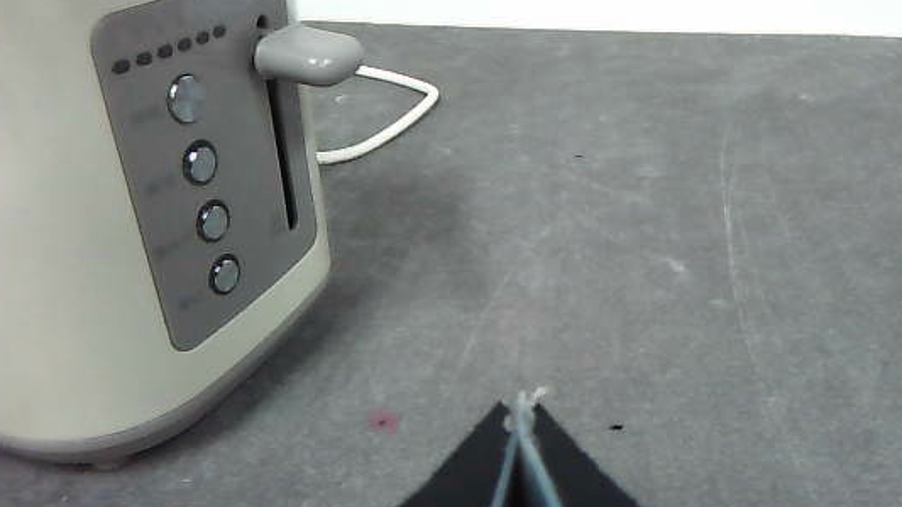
Query: The gripper must shift which way to line up with the lever seen at (298,53), left or right?
Options: left | right
Result: left
Query: How far above or below the gripper's pointing line is the lever seen at (298,53) in the wrist camera image?
Options: 5 centimeters down | 5 centimeters up
Result: 5 centimeters up
Query: Please estimate how far the toaster seen at (154,250) lies ahead of the gripper tips along its pointing axis.
Options: 10 centimeters | 4 centimeters | 6 centimeters
Result: 10 centimeters
Query: How far is the lever seen at (298,53) in front of your fingers, counting only the gripper's forward direction?
Options: 20 centimeters | 14 centimeters | 9 centimeters | 6 centimeters
Result: 14 centimeters
Query: How much do the fingers need to go left or right to get in line with the toaster seen at (154,250)?
Options: 11 centimeters to the left | 11 centimeters to the right
Result: 11 centimeters to the left
